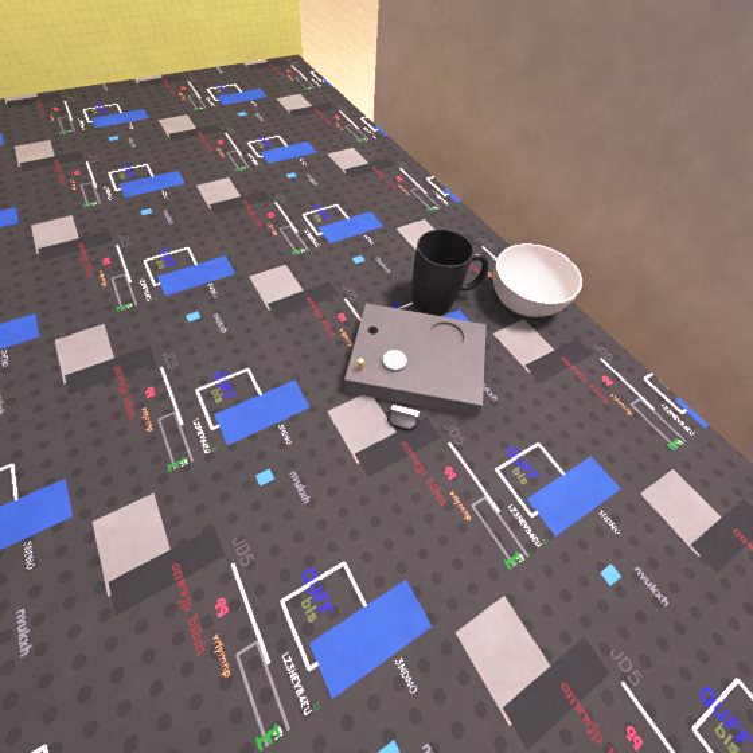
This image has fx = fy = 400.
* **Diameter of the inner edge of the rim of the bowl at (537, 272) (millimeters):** 110 millimetres
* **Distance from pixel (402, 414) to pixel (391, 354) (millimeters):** 72 millimetres
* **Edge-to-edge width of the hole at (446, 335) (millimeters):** 44 millimetres
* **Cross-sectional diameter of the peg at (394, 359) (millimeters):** 27 millimetres
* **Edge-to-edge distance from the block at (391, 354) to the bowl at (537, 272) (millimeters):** 48 millimetres
